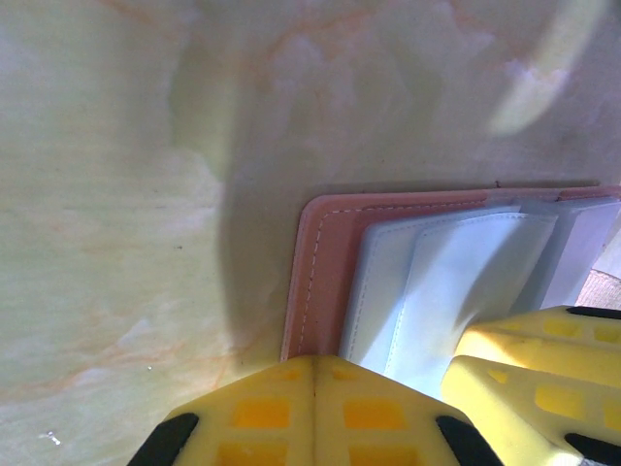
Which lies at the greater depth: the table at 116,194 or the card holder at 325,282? the card holder
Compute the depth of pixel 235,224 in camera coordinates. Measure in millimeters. 70mm
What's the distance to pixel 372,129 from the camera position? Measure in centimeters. 7.9cm
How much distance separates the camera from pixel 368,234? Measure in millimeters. 85mm
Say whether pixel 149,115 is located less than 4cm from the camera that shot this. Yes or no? no
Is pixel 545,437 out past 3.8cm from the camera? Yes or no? yes
